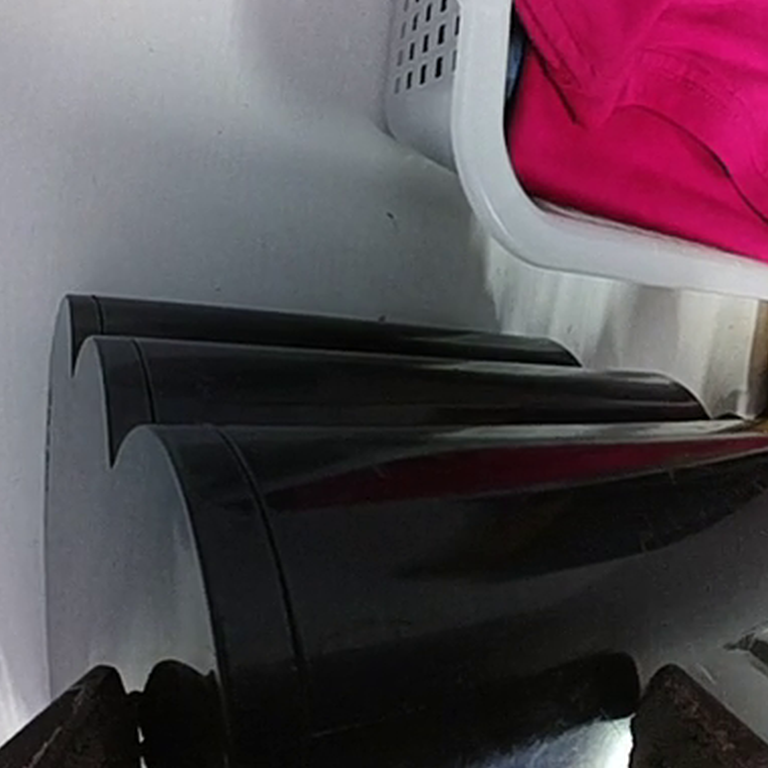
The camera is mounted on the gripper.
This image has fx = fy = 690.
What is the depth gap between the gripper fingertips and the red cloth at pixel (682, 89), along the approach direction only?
169 mm
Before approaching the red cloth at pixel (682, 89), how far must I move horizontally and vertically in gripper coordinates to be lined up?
100 mm right / 80 mm up
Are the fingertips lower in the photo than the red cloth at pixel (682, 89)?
yes
